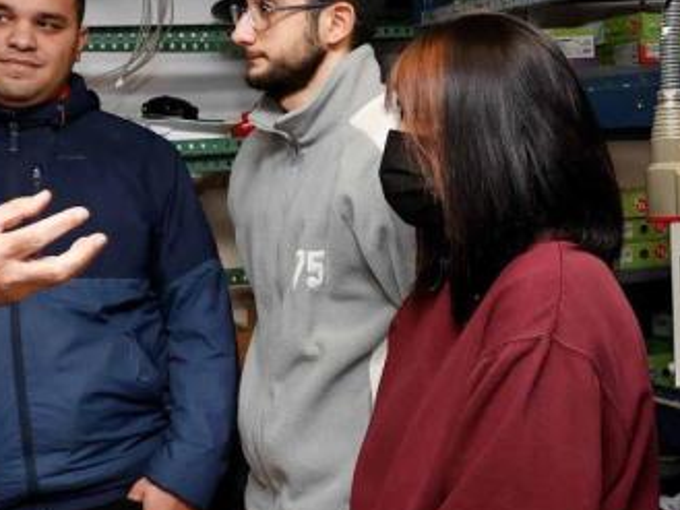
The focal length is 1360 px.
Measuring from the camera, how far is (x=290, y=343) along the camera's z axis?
7.94 ft

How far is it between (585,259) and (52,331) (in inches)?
56.0

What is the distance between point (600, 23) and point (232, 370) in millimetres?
1049

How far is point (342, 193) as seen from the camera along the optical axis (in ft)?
7.69

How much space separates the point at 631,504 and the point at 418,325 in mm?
418

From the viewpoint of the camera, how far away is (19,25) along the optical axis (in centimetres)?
282

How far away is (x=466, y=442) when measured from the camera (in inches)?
58.9

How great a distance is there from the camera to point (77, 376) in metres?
2.70

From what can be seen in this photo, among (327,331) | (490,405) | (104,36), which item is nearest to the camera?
(490,405)

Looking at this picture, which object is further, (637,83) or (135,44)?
(135,44)

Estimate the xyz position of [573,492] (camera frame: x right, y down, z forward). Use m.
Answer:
(0.25, 0.25, 1.43)

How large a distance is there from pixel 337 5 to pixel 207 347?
75cm

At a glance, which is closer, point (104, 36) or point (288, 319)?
point (288, 319)

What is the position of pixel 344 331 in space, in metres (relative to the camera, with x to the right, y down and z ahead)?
(0.01, 0.13, 2.35)

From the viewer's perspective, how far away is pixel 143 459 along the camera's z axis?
2.79 metres

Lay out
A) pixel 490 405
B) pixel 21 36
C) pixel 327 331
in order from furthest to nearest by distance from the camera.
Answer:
pixel 21 36 → pixel 327 331 → pixel 490 405

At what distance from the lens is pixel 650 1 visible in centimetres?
265

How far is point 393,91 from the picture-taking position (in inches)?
68.5

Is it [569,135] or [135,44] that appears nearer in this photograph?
[569,135]

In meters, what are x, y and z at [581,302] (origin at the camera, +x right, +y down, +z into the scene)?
(0.27, 0.05, 1.52)

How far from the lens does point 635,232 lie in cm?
264

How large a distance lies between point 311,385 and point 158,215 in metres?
0.69

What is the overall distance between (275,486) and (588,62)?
1.05 m
